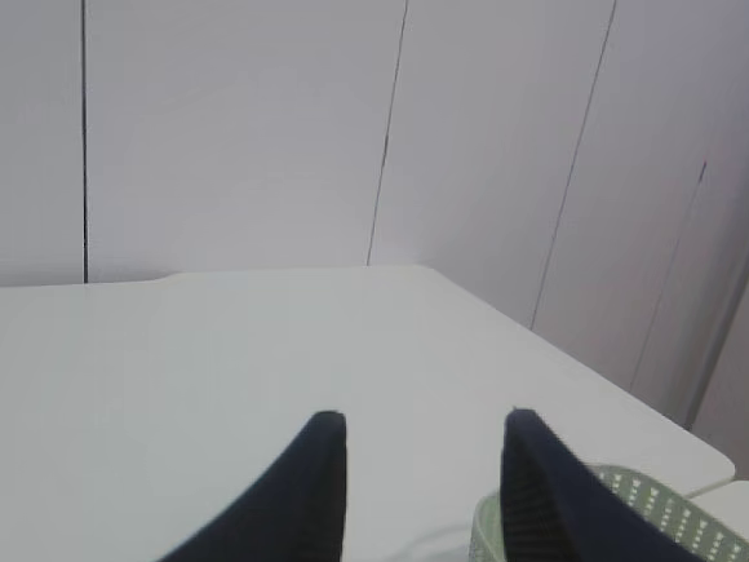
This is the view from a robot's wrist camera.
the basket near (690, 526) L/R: Right.
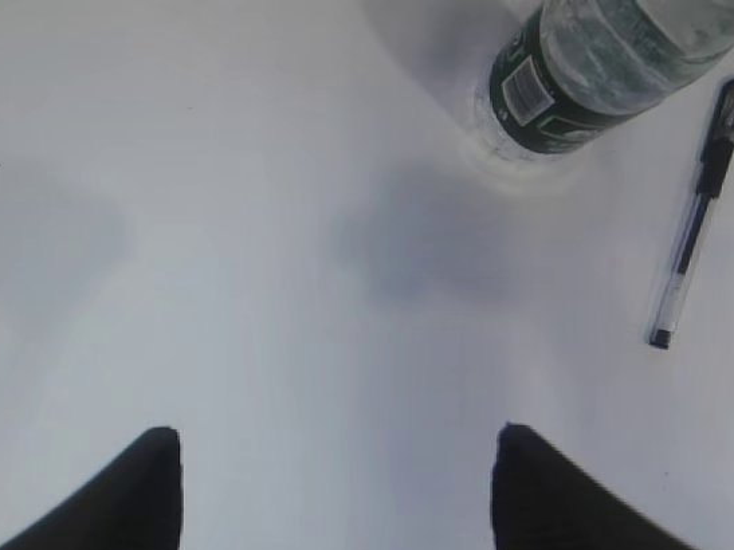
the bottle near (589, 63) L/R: Right.
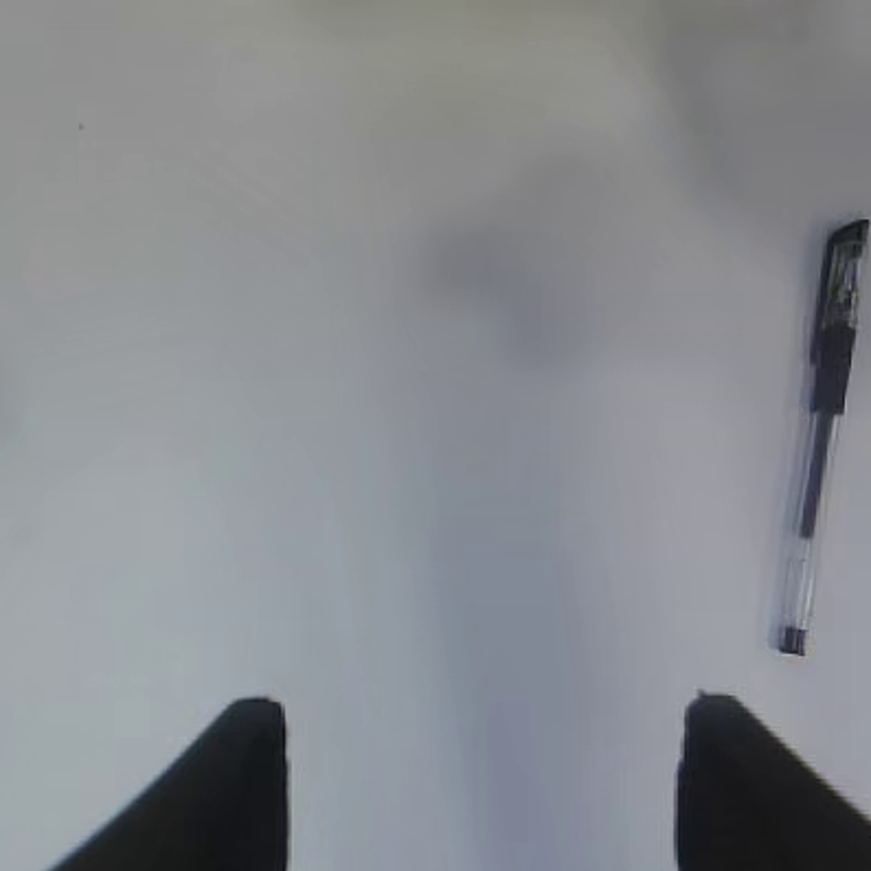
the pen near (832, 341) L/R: Right.
